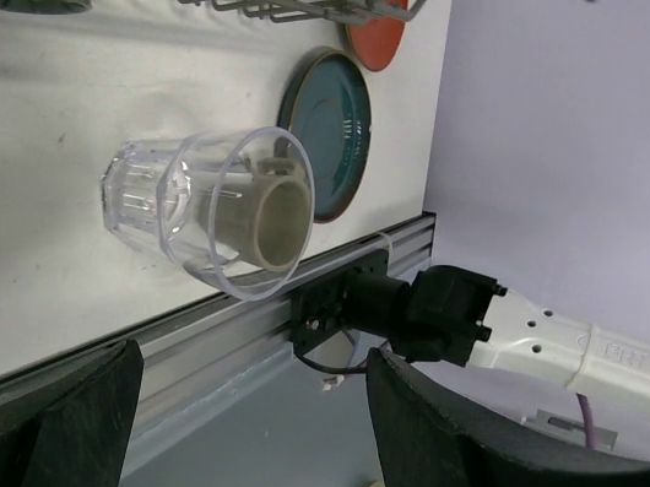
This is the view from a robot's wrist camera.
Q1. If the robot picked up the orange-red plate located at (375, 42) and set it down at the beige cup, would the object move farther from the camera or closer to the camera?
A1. closer

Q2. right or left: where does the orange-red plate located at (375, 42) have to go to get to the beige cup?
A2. left

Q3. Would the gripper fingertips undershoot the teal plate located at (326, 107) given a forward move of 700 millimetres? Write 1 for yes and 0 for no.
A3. 0

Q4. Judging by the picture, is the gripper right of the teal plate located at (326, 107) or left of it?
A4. left

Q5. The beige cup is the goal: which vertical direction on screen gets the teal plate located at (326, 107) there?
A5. down

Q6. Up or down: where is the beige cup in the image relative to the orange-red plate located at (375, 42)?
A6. down

